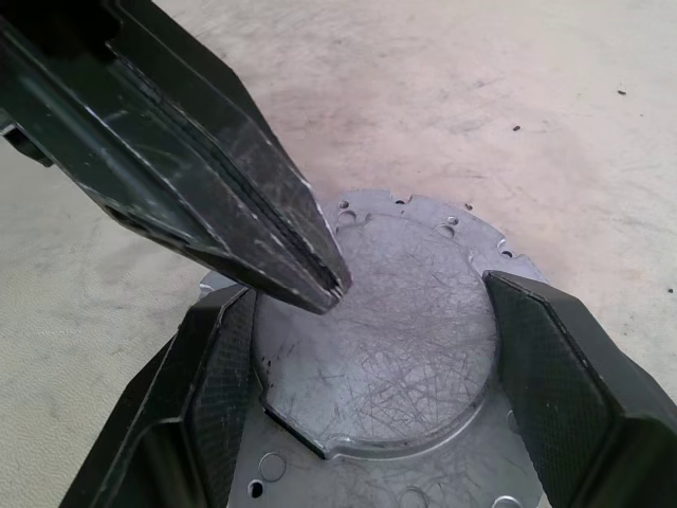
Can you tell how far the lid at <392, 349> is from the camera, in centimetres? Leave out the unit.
9.3
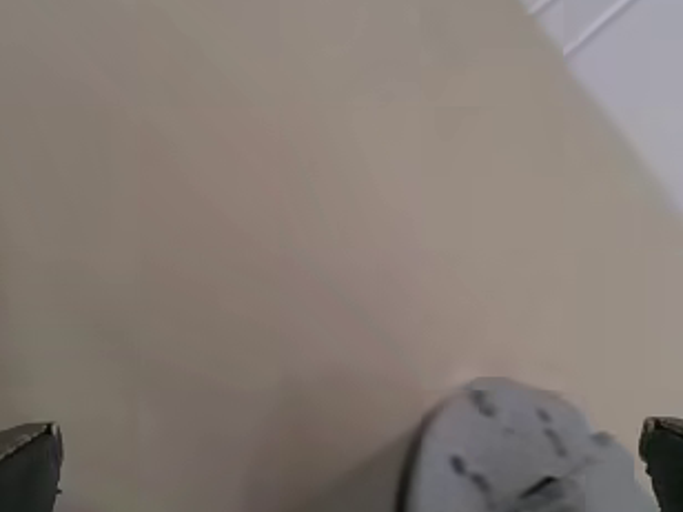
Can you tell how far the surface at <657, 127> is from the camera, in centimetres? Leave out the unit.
55.1
